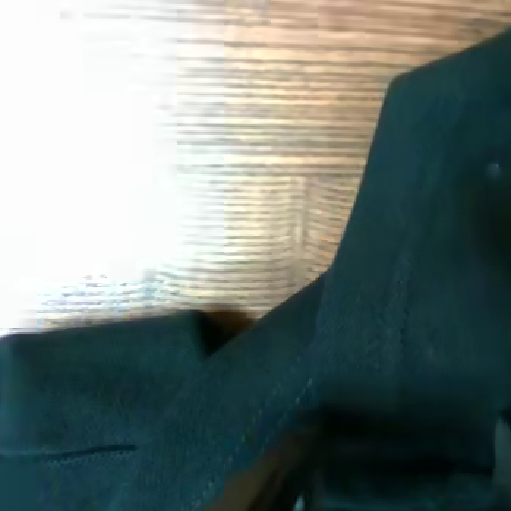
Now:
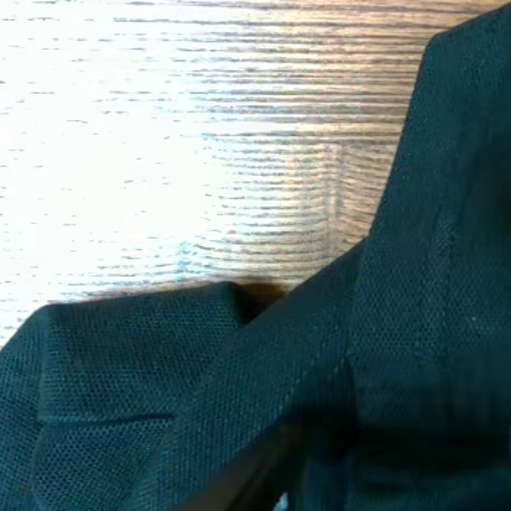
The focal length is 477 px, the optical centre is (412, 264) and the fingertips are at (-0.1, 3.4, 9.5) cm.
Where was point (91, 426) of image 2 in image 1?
[50, 459]
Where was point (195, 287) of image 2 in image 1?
[161, 315]
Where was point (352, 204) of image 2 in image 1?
[317, 234]
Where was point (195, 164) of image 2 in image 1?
[160, 194]
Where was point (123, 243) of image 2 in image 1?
[87, 271]
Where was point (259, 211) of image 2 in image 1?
[226, 240]
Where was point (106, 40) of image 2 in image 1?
[70, 76]
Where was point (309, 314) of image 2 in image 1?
[272, 344]
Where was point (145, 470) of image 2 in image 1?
[104, 503]
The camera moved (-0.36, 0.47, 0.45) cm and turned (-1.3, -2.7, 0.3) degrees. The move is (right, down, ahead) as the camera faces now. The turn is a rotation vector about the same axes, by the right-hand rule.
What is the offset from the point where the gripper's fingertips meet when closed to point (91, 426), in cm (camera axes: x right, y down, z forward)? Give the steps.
In image 1: (50, 459)
Lens distortion: small
Corrected for the turn = (50, 459) rotated by (1.3, 2.7, -0.3) degrees = (88, 442)
Shift in y = 442 - 426 = 16 px
Pixels from centre = 442 - 264 = 178 px
Depth = (focal length · move down - pixels from centre · move ahead) / shift = (477 · 0.47 - 178 · 0.45) / 16 = (224.19 - 80.1) / 16 = 144.09 / 16 = 9.0 cm
Right of the camera = (x - centre x) · depth / focal length = (91 - 412) · 9.0 / 477 = -6.1 cm
Down from the camera = (y - centre y) · depth / focal length = (426 - 264) · 9.0 / 477 = 3.1 cm
Offset = (right, down, depth) - fingertips = (-6.1, 3.1, 9.0) - (-0.1, 3.4, 9.5) = (-6.0, -0.3, -0.5) cm
Between the fingers? no
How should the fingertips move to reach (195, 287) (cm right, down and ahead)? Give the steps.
In image 1: (161, 315)
Lens distortion: small
Corrected for the turn = (161, 315) rotated by (1.3, 2.7, -0.3) degrees = (190, 304)
Shift in y = 304 - 287 = 17 px
Pixels from centre = 304 - 264 = 40 px
Depth = (focal length · move down - pixels from centre · move ahead) / shift = (477 · 0.47 - 40 · 0.45) / 17 = (224.19 - 18) / 17 = 206.19 / 17 = 12.1 cm
Right of the camera = (x - centre x) · depth / focal length = (195 - 412) · 12.1 / 477 = -5.5 cm
Down from the camera = (y - centre y) · depth / focal length = (287 - 264) · 12.1 / 477 = 0.6 cm
Offset = (right, down, depth) - fingertips = (-5.5, 0.6, 12.1) - (-0.1, 3.4, 9.5) = (-5.4, -2.8, 2.6) cm
Between the fingers? no
